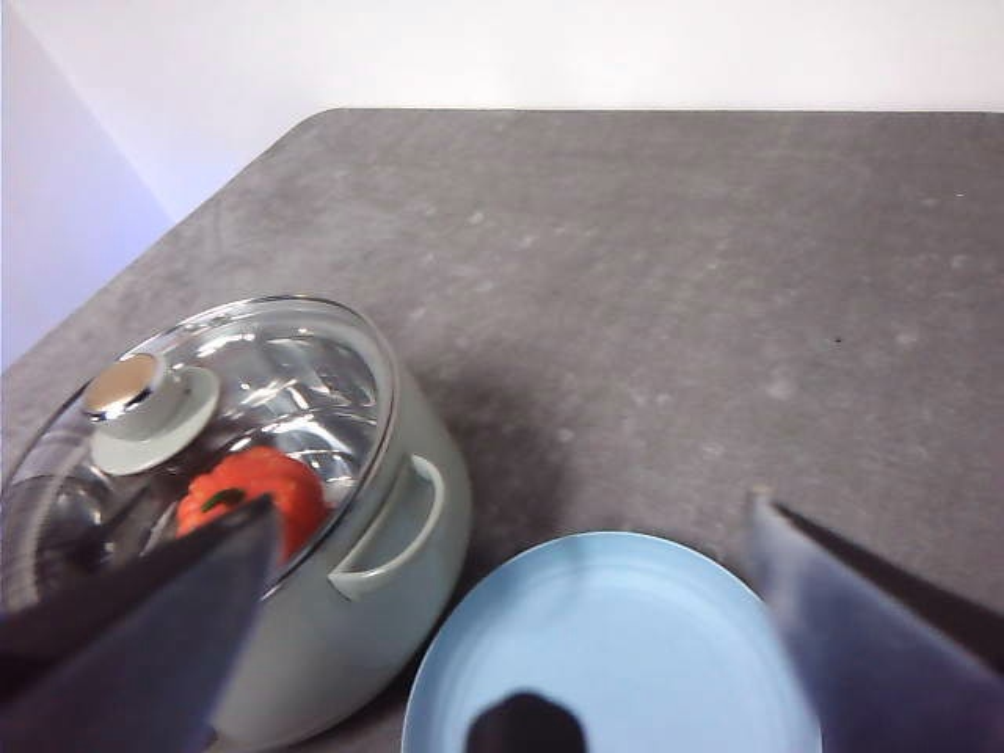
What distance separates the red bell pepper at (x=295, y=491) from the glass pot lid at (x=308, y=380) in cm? I get 10.5 cm.
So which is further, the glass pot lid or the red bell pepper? Farther: the glass pot lid
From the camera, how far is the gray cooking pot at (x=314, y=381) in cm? About 47.9 cm.
